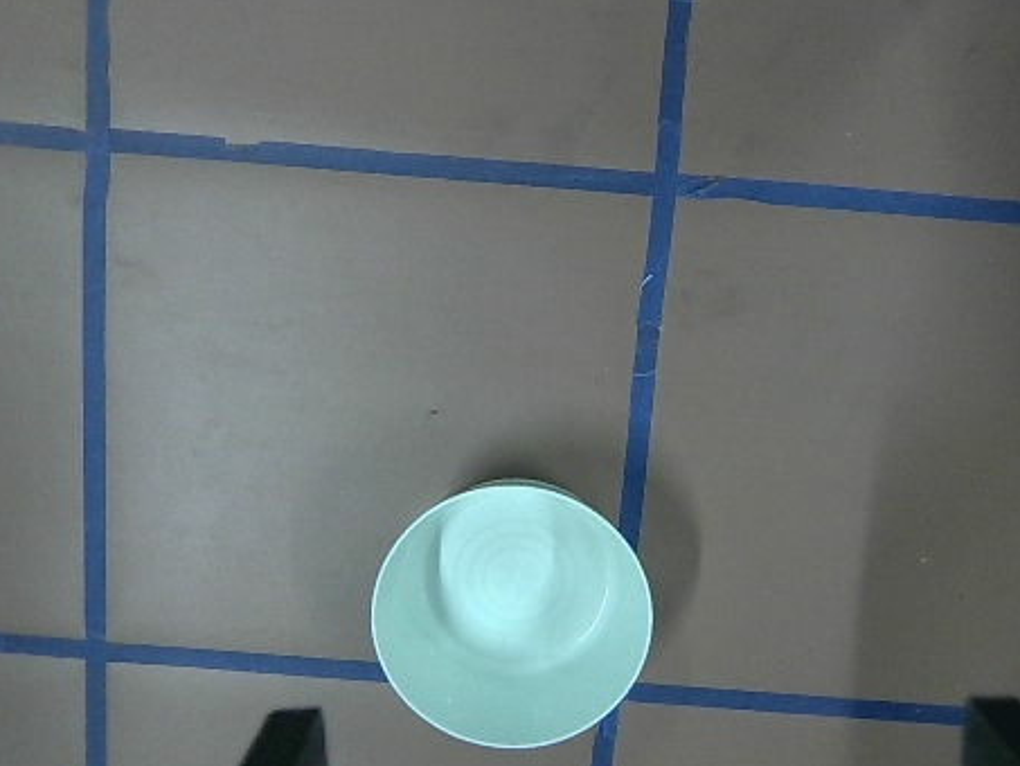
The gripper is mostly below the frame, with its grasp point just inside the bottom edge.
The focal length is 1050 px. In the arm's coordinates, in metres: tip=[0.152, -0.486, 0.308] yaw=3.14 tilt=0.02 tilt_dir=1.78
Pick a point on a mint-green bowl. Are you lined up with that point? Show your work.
Mint-green bowl: at (514, 595)
Going straight down, the gripper lands at: (589, 394)
Error right in the image: about -0.037 m
Error up in the image: about -0.094 m
Image right, in the arm's axes = (cos(yaw), sin(yaw)) = (cos(3.14), sin(3.14)) = (-1.000, 0.002)
Image up, in the arm's axes = (-sin(yaw), cos(yaw)) = (-0.002, -1.000)
Move = error right * image right + error up * image up = -0.037 * (-1.000, 0.002) + (-0.094) * (-0.002, -1.000) = (0.037, 0.094) m
New position = tip + move = (0.152, -0.486) + (0.037, 0.094) = (0.189, -0.392) m
Distance to move = sqrt(0.037^2 + 0.094^2) = 0.101 m
Lined up (within 0.02 m)? 0.101 >= 0.02, so no
